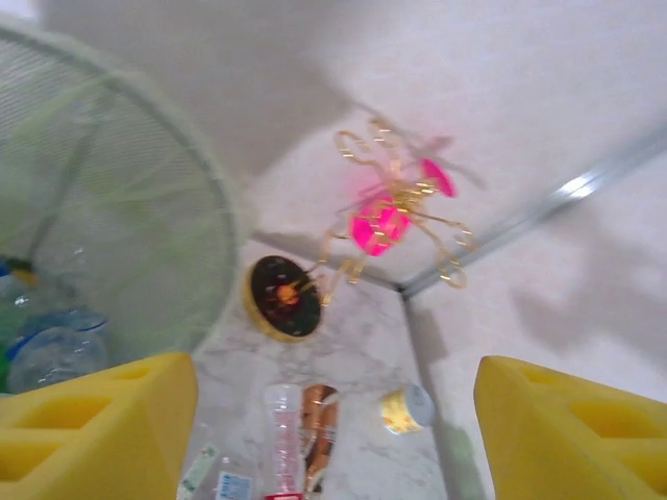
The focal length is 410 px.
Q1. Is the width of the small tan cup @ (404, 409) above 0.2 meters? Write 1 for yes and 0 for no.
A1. 0

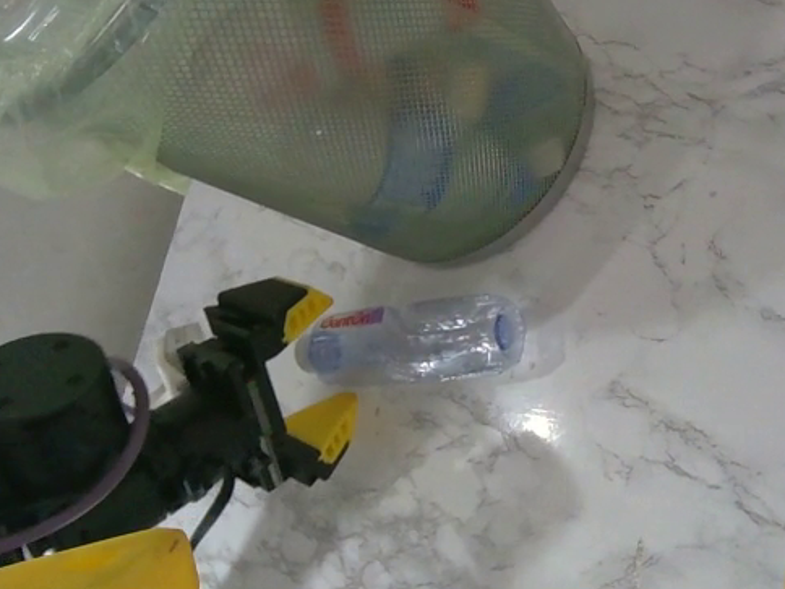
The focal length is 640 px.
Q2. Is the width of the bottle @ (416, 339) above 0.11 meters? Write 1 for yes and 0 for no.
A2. 0

